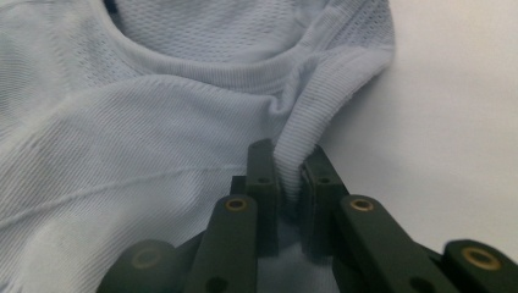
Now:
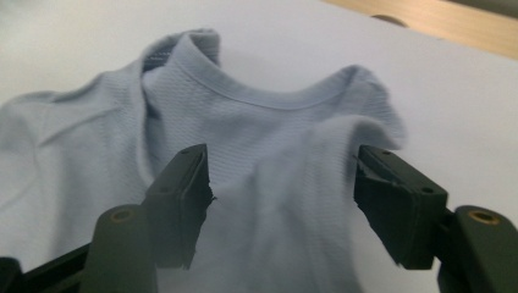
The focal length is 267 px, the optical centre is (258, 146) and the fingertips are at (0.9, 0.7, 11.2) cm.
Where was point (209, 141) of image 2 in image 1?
[173, 21]
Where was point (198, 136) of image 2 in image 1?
[159, 16]
